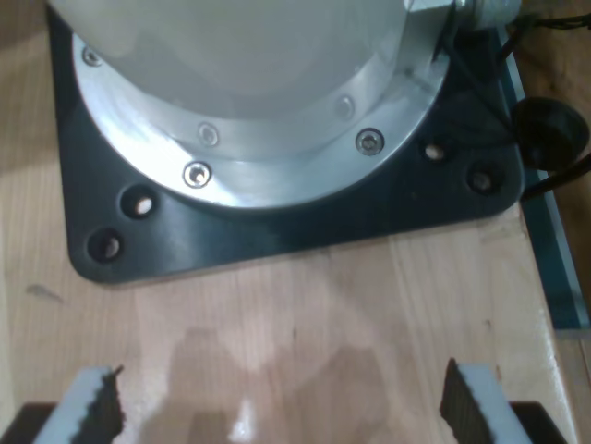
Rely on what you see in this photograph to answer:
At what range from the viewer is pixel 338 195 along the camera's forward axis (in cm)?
17.4

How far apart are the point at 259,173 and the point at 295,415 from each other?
0.244 feet

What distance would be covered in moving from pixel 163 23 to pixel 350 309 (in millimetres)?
104

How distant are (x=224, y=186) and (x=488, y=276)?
3.40 inches

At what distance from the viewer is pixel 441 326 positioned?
17.4 centimetres

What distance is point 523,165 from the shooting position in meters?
0.180

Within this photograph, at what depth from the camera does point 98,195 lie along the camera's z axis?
0.607 feet

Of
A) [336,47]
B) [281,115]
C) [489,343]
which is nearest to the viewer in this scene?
[336,47]

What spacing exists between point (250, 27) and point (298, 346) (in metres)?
0.102

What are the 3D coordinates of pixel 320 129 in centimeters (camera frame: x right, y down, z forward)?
(0.7, -2.9, 16.5)

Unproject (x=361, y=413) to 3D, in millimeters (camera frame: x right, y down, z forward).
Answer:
(20, 56, 171)

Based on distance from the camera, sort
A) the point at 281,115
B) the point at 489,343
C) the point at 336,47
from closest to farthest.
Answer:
the point at 336,47
the point at 281,115
the point at 489,343

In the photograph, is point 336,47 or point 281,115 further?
point 281,115

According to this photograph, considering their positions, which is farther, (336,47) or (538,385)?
(538,385)

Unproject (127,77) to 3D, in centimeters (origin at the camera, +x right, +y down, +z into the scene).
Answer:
(-4.0, -3.5, 13.5)

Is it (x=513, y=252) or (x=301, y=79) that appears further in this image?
(x=513, y=252)

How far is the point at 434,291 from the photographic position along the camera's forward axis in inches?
6.95

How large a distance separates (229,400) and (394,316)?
0.188 feet

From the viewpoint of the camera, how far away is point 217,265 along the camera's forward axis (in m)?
0.179

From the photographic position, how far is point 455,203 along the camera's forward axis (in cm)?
17.7

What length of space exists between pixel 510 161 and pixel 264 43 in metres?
0.099

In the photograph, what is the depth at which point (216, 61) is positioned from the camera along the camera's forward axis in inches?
4.63

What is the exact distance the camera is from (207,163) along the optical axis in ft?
0.567
